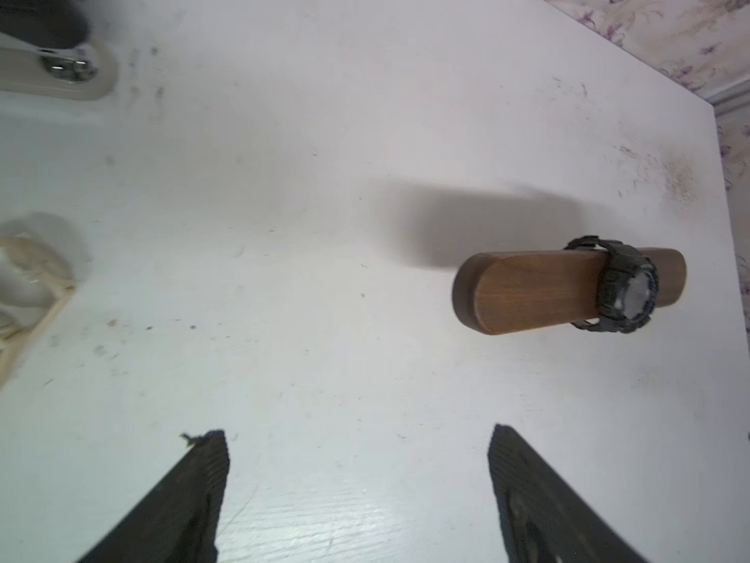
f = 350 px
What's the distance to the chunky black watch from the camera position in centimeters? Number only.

24.8

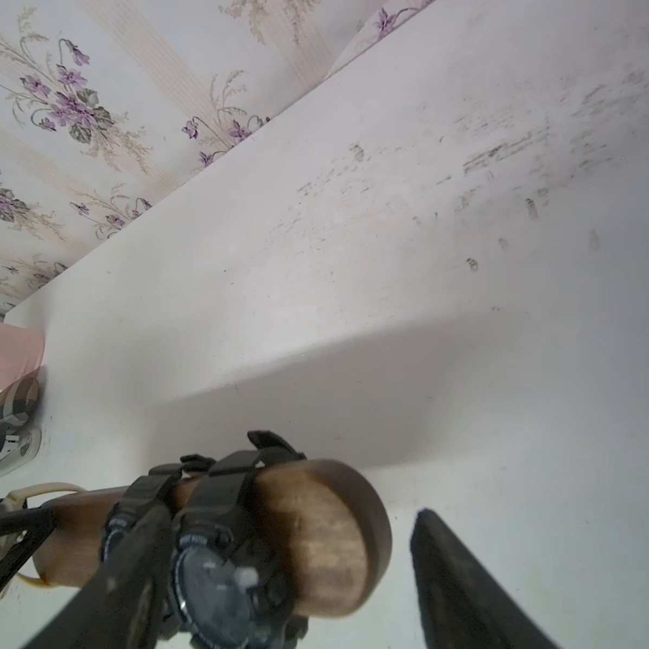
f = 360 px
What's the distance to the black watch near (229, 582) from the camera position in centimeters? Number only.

12.9

